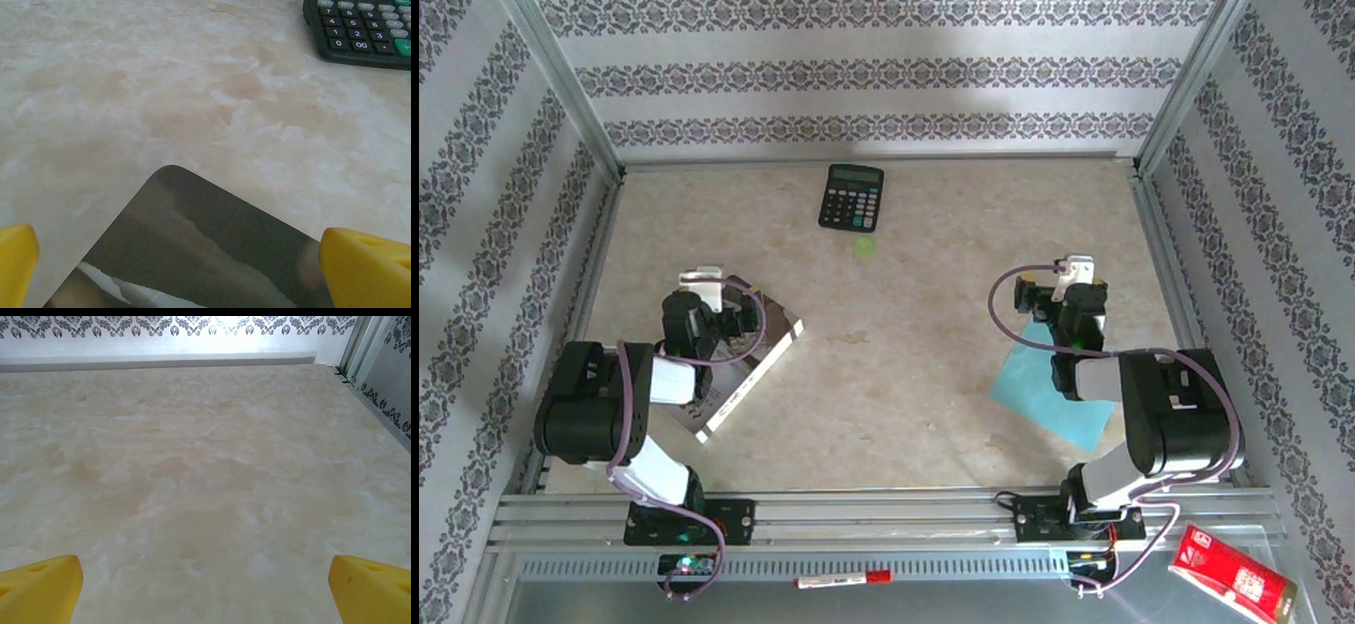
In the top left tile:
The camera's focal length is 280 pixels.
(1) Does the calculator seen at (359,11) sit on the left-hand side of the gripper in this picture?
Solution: No.
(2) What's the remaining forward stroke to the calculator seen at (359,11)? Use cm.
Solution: I'd say 26.1 cm.
